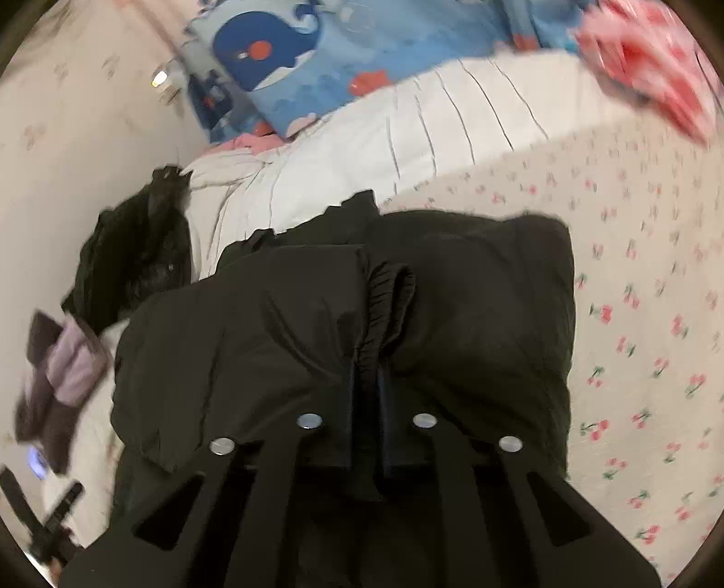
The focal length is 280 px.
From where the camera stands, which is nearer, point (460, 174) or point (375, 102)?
point (460, 174)

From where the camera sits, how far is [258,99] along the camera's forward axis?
21.17 inches

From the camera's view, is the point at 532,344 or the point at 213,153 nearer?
the point at 532,344

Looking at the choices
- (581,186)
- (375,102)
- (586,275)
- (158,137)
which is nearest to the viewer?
(586,275)

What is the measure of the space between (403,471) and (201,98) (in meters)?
0.944

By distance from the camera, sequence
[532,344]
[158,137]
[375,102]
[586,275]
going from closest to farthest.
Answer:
[532,344] → [586,275] → [375,102] → [158,137]

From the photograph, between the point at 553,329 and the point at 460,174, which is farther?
the point at 460,174

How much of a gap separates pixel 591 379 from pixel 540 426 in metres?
0.085

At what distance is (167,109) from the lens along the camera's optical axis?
664 mm

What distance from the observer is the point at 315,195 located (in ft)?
1.437

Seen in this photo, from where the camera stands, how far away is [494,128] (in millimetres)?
310

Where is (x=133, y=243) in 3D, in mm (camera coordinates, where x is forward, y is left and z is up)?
(457, 495, 111)

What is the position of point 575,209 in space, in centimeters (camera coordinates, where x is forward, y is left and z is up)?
(21.1, -21.0, 8.3)

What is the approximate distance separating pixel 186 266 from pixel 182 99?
0.648m

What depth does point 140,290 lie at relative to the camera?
1.629 feet

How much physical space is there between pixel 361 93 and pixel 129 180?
3.071ft

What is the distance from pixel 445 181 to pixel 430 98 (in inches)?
7.41

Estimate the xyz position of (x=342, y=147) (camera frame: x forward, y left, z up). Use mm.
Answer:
(463, 35, 267)

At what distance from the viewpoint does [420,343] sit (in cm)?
14.3

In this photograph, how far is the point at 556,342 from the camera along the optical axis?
131 mm

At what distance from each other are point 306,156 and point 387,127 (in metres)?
0.183

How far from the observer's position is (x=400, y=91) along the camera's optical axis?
46.8cm

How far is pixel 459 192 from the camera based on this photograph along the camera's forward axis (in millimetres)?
312
